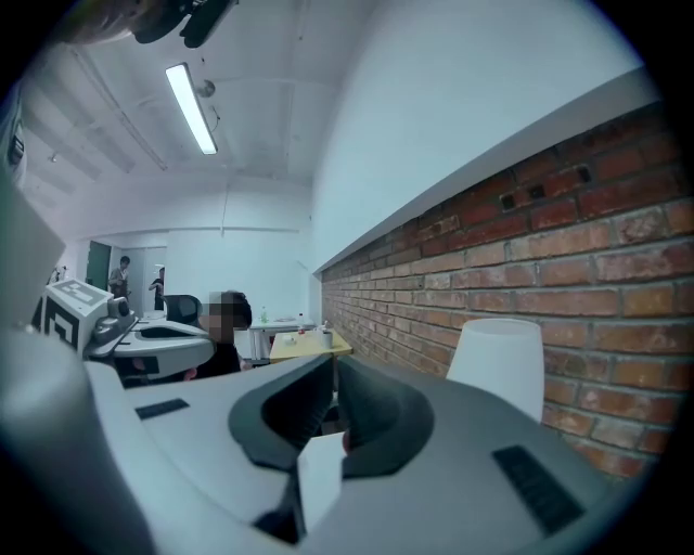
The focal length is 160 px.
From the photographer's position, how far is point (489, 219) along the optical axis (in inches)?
12.52

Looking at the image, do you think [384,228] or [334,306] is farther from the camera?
[334,306]

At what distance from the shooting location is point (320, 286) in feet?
7.931

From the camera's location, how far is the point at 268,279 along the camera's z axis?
2.258 metres

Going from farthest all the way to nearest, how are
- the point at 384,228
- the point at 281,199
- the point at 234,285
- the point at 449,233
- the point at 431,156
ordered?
the point at 281,199, the point at 234,285, the point at 384,228, the point at 449,233, the point at 431,156

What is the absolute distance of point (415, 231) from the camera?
59.7 centimetres

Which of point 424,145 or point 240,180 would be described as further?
point 240,180

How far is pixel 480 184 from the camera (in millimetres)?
325

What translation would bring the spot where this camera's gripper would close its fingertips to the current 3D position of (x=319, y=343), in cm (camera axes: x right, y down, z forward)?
(-17.4, 51.0, 117.2)

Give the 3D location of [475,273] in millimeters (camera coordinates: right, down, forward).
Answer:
(360, -3, 366)

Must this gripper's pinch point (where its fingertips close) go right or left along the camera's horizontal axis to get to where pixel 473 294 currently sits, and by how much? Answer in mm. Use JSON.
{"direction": "right", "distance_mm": 364}

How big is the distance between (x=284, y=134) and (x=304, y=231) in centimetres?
140.8

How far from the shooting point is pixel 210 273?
2.013 meters

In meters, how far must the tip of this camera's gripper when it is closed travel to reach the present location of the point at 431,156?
0.477

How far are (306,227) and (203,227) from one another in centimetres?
162.9

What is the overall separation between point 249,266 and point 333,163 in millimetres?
1788

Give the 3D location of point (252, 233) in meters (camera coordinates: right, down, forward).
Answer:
(-1.344, -0.622, 2.246)

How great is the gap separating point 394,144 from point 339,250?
2.285ft

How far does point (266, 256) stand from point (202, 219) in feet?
4.013

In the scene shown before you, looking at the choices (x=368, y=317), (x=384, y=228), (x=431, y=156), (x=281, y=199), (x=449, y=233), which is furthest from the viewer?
(x=281, y=199)

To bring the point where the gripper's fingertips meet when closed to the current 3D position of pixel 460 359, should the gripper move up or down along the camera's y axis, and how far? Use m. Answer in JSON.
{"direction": "down", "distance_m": 0.100}

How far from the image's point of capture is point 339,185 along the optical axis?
3.546 ft

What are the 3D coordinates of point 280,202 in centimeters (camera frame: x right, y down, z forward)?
(-97.8, -116.7, 240.6)

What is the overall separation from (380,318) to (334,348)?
546 mm

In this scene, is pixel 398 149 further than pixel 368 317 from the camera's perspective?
No

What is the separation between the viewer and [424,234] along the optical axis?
0.553 meters

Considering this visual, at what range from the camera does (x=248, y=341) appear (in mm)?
1967
